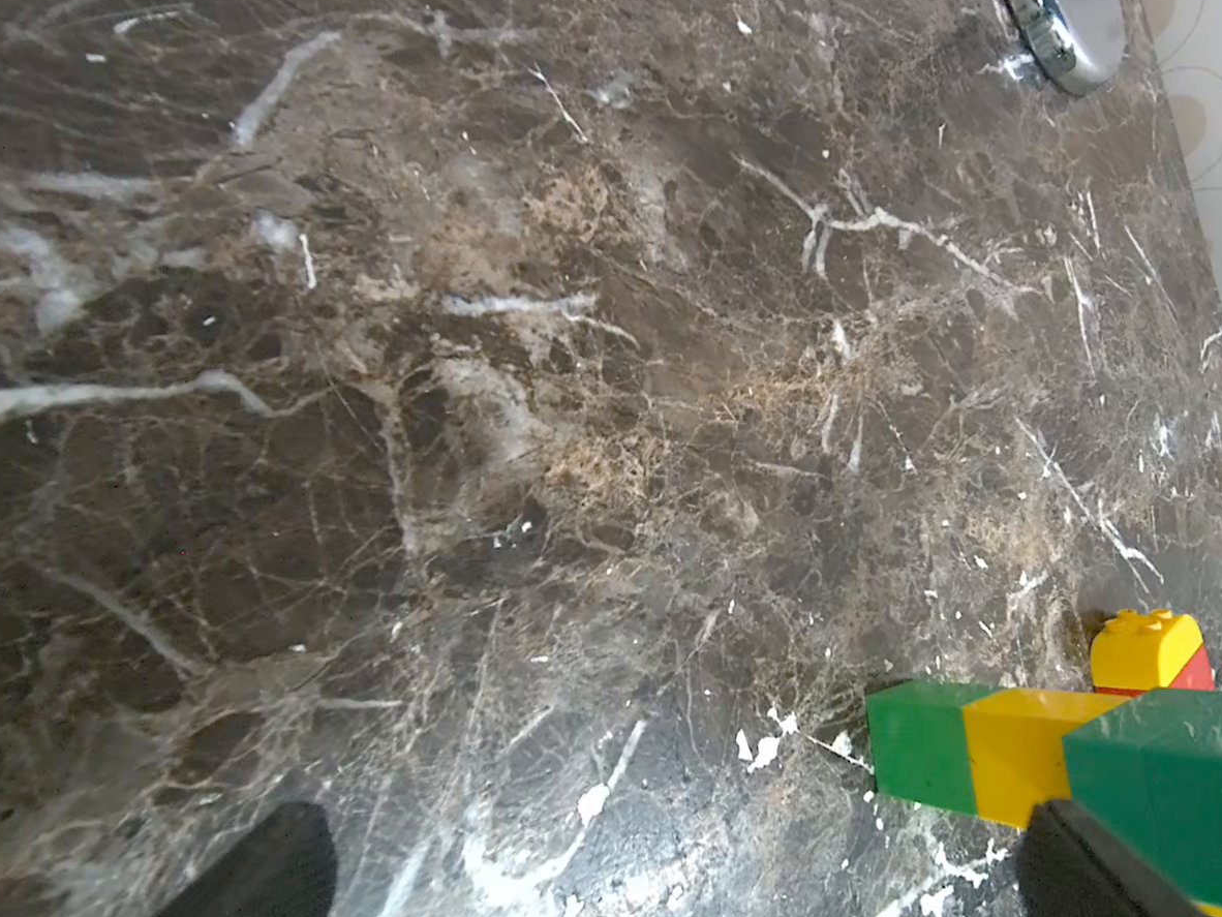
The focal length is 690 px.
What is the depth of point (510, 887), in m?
0.167
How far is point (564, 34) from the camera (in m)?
0.222
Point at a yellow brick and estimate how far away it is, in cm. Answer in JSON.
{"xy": [1147, 647], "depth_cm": 33.8}
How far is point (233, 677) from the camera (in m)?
0.142
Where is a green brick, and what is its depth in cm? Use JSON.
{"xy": [919, 746], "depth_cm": 23.4}
